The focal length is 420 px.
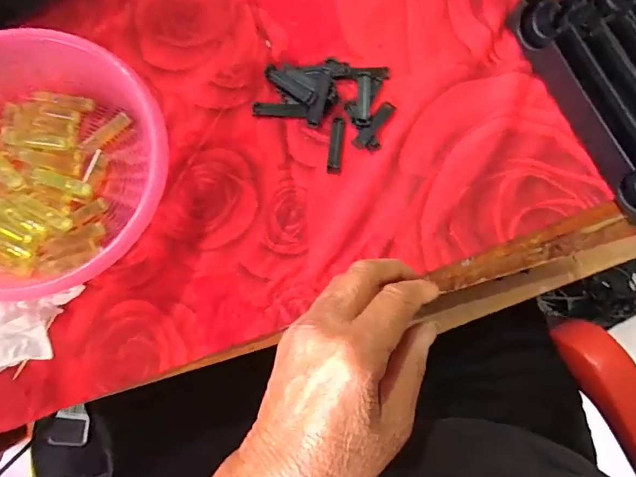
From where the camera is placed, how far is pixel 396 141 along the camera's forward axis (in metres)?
0.327

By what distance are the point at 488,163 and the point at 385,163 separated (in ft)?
0.267

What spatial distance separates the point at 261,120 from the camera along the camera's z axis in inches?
12.91

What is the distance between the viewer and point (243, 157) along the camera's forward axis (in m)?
0.322

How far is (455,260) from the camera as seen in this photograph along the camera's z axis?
1.046ft

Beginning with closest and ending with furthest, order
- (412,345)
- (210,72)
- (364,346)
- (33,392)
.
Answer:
1. (364,346)
2. (412,345)
3. (33,392)
4. (210,72)

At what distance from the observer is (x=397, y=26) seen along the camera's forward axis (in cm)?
34.2

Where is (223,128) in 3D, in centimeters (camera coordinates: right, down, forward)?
(-7.2, -8.4, 32.3)

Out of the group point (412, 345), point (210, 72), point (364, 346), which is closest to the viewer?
point (364, 346)

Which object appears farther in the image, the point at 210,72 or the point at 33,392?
the point at 210,72

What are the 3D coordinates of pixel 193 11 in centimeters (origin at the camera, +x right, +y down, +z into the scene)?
(-10.0, -18.3, 33.8)

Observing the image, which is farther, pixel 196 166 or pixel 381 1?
pixel 381 1

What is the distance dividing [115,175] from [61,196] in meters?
0.038

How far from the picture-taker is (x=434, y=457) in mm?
249

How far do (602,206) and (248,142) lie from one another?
28.3cm

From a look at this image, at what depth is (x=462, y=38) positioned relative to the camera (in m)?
0.341

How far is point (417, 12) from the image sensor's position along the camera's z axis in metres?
0.345

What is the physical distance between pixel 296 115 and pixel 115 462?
1.107 ft

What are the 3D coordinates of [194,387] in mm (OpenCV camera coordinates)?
(-125, 150, 431)

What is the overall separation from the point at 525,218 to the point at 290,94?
0.673 feet

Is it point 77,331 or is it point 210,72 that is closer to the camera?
point 77,331

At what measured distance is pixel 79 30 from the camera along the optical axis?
330 mm

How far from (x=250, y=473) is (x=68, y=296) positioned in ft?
0.584
